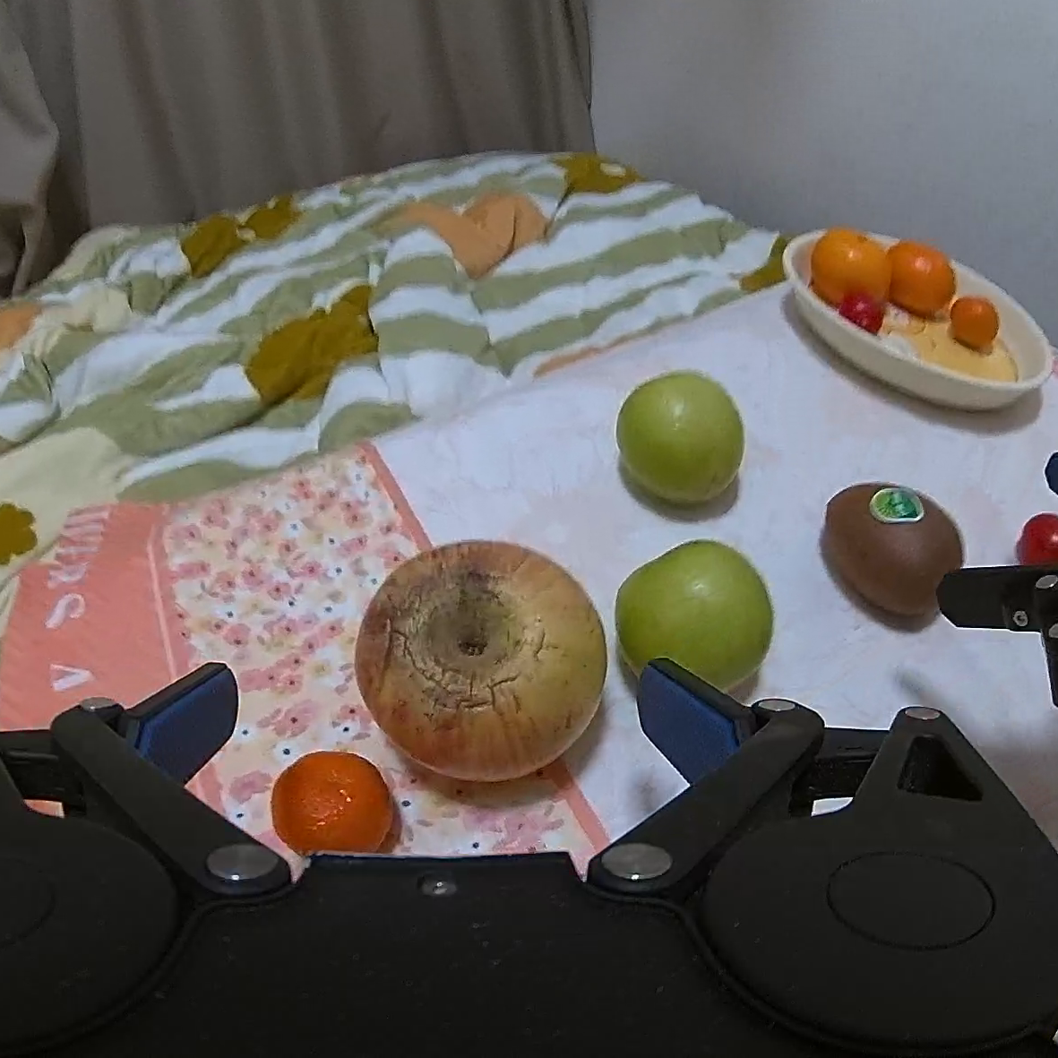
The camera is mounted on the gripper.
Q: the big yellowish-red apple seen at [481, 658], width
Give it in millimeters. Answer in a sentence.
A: A grasp on the big yellowish-red apple seen at [481, 658] requires a jaw opening of about 71 millimeters.
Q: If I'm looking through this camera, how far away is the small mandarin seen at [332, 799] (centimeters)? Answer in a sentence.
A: Measured from the camera, the small mandarin seen at [332, 799] is 18 centimeters away.
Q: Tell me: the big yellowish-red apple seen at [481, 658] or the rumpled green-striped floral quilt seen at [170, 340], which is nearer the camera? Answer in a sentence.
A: In the depth comparison of the big yellowish-red apple seen at [481, 658] and the rumpled green-striped floral quilt seen at [170, 340], the closer one is the big yellowish-red apple.
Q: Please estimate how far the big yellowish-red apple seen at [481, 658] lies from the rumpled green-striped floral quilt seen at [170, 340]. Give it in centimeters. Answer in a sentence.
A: A straight line from the big yellowish-red apple seen at [481, 658] to the rumpled green-striped floral quilt seen at [170, 340] would be 71 centimeters long.
